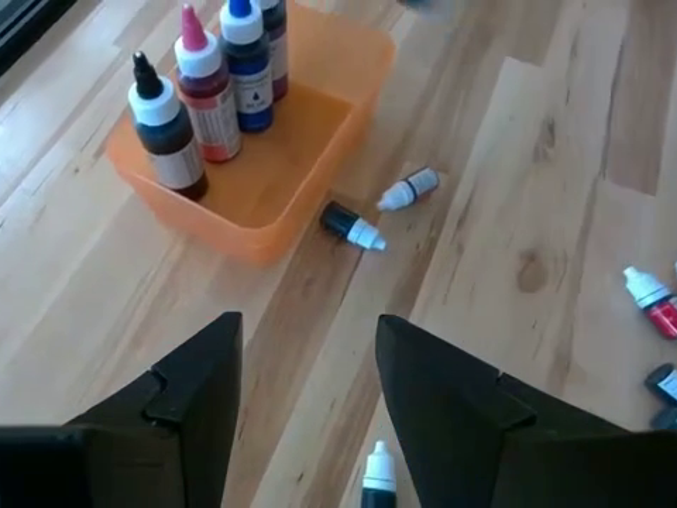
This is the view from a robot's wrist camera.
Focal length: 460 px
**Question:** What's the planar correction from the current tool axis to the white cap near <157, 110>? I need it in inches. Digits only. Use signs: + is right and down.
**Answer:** (-3.1, -1.8)

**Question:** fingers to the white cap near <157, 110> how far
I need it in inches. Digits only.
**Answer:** 7.9

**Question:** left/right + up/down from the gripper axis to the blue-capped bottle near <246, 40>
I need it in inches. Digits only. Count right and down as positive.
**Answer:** (-1.2, -3.5)

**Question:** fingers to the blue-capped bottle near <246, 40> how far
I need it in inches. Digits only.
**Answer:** 9.8

